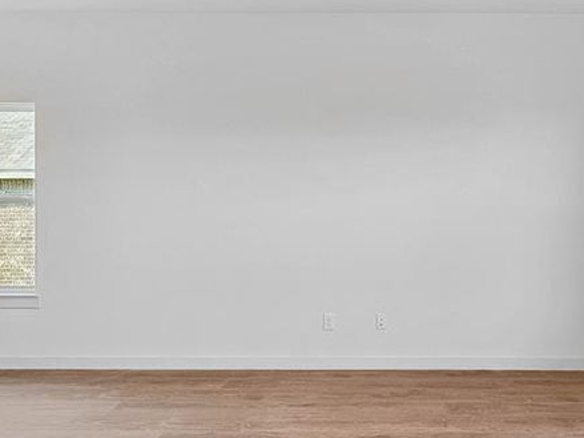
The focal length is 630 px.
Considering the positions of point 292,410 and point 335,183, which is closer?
point 292,410

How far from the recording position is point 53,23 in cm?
467

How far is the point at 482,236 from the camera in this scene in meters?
4.41

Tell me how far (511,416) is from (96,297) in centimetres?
294

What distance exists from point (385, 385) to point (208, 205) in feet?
5.81

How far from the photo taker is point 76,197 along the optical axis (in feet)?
15.3

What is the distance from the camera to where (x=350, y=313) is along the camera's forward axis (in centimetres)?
451

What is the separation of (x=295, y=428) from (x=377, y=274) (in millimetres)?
1489

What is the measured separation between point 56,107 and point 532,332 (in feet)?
12.5

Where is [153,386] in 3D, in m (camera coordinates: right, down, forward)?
(-0.88, 1.08, 4.15)

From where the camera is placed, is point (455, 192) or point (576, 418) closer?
point (576, 418)

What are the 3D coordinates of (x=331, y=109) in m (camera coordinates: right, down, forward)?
(0.30, -0.79, 4.50)

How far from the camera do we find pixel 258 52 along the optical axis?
4557 millimetres

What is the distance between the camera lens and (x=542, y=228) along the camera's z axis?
4374 millimetres

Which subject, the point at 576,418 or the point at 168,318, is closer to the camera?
the point at 576,418

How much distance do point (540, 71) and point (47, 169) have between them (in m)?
3.63

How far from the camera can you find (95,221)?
4.65 m

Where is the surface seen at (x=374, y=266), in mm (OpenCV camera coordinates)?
(603, 344, 4489)

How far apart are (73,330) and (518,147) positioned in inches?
136

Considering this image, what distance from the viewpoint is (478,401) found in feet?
12.0

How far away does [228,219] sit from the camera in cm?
458
